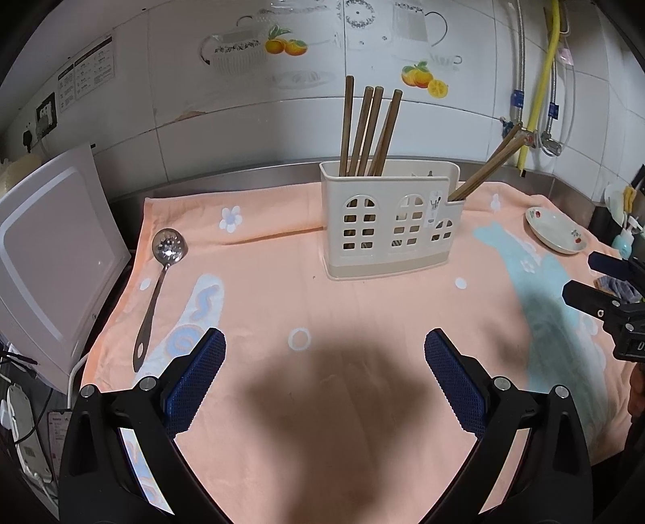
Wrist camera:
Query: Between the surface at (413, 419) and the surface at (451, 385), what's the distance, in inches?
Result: approx. 5.6 inches
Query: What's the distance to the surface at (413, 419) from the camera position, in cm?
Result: approx. 18.2 centimeters
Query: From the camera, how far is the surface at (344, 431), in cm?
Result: approx. 17.9 centimeters
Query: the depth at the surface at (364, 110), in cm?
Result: approx. 18.0 centimeters
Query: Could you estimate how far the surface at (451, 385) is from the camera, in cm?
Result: approx. 7.9 centimeters
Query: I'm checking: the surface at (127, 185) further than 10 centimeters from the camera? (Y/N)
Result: Y
